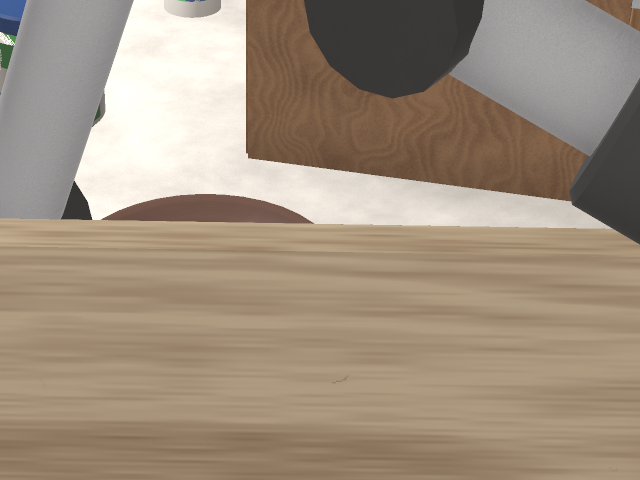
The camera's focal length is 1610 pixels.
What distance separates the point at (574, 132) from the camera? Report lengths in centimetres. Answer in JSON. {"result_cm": 47.9}
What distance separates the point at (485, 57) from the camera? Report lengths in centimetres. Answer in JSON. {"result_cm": 47.6}
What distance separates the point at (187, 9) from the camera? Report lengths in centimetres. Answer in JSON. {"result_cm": 140.2}
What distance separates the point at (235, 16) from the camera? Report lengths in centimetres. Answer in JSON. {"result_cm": 141.0}
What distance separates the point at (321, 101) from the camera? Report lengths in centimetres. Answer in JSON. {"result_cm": 114.8}
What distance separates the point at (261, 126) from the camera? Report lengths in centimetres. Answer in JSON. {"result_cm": 117.0}
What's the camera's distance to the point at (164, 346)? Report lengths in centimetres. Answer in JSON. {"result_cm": 60.8}
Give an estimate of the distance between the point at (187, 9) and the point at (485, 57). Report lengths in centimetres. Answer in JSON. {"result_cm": 95.2}
